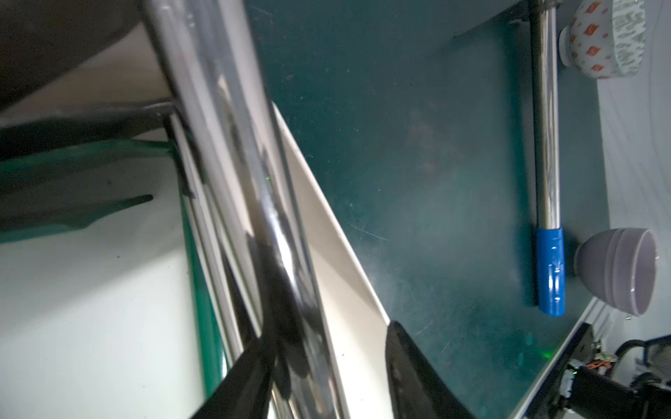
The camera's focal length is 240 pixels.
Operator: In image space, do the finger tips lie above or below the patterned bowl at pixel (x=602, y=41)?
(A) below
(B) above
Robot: (A)
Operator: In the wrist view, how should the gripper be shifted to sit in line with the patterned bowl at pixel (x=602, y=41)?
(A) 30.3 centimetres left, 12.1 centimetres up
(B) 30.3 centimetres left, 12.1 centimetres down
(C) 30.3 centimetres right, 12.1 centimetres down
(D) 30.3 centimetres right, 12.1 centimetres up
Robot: (D)
